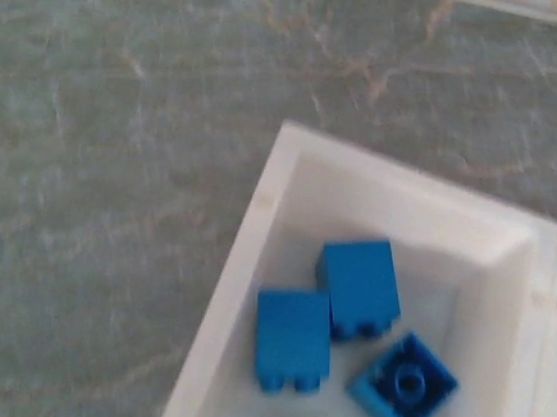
The square blue lego at (291, 316) — how wide is it in reality, in inches? 1.2
Depth estimate for the square blue lego at (291, 316), please. [inches] 8.6
